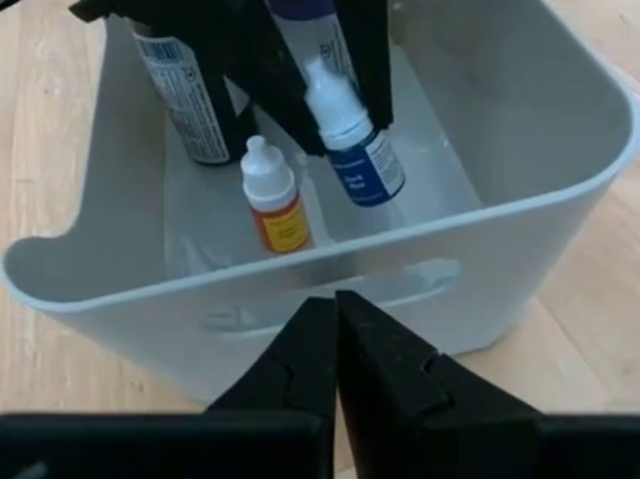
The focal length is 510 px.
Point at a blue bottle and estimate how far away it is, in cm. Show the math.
Location: (364, 159)
Edge pixels: (312, 62), (385, 201)
Span in the image = √((385 - 312)² + (201 - 62)²) = 157 px
Real span ≈ 4.6 cm
Distance from the camera = focal length × real span / span in the image = 510 × 4.6 / 157 = 14.9 cm
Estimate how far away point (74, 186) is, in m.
0.244
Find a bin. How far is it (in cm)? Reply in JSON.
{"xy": [517, 131], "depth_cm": 15.3}
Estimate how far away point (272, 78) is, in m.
0.134
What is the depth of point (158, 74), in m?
0.194
